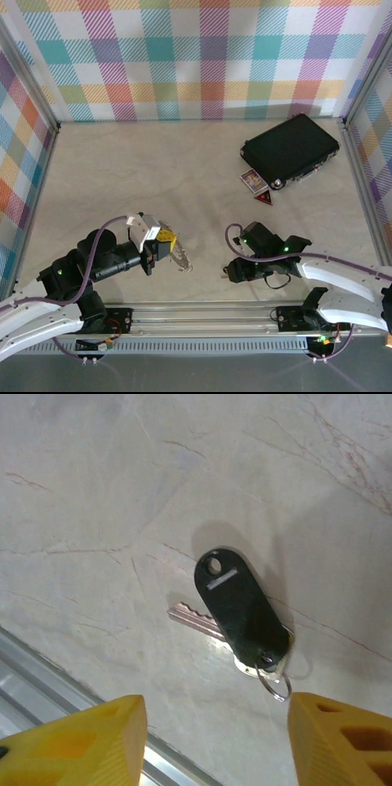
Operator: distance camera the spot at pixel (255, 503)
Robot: 11.1cm
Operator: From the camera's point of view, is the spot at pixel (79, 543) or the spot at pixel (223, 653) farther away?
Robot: the spot at pixel (79, 543)
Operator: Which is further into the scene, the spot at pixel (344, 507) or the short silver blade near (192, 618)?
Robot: the short silver blade near (192, 618)
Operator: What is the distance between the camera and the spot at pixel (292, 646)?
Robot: 11.6cm
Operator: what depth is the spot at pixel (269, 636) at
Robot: 11.4cm
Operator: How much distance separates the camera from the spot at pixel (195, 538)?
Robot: 12.5cm
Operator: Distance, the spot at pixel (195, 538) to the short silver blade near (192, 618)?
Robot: 3.3cm
